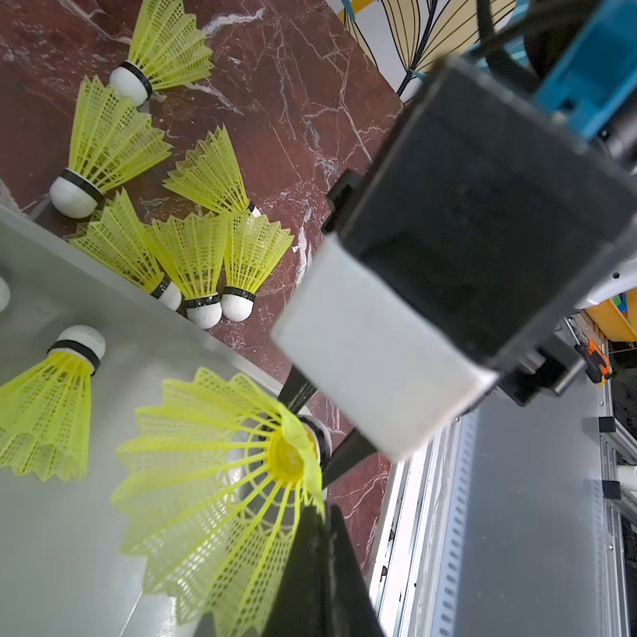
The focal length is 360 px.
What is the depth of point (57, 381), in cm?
19.3
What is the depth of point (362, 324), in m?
0.051
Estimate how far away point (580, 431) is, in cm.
66.0
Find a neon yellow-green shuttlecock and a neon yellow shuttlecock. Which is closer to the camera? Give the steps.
Neon yellow-green shuttlecock: pixel (205, 178), depth ~ 27.0 cm
Neon yellow shuttlecock: pixel (216, 492), depth ~ 12.1 cm
Compare the depths: 12.1 < 27.0
Closer: neon yellow shuttlecock
